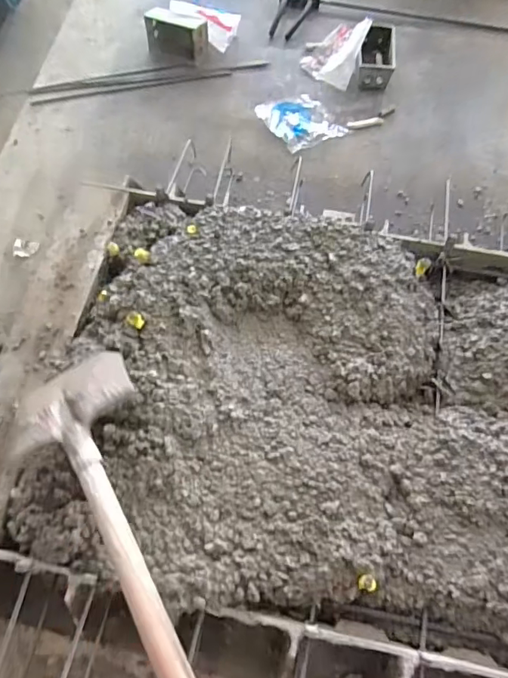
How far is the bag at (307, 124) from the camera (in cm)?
155.1
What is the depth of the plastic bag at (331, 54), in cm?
164.1
